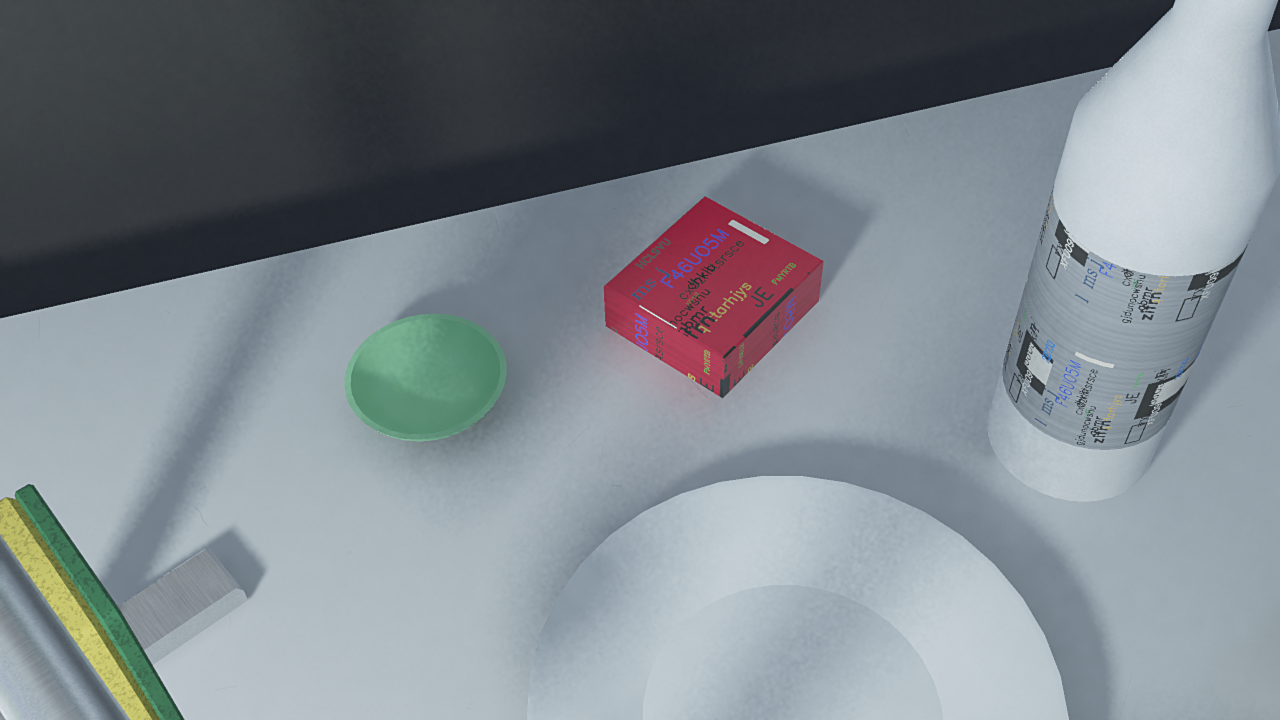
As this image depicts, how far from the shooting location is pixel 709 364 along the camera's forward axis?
676mm

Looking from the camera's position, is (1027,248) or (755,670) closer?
(755,670)

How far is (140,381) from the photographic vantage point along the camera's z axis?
2.298 ft

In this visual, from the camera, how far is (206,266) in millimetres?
884

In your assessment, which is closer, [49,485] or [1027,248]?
[49,485]

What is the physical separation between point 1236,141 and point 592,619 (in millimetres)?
309

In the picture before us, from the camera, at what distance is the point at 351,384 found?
673 millimetres

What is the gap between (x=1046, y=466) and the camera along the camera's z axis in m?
0.64

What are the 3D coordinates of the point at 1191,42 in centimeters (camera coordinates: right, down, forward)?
(18.7, -10.8, 48.2)

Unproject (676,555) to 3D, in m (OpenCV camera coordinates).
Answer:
(0.016, 0.085, 0.617)

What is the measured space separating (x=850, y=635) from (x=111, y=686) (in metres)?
0.31

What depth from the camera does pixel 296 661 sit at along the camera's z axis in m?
0.60

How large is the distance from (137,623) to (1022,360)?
39.3cm

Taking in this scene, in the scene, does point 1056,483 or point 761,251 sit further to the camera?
point 761,251

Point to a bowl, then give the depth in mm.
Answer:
[425, 377], 694 mm

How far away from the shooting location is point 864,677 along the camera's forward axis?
1.930 ft

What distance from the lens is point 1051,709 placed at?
1.840 ft

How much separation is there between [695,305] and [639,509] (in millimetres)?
105
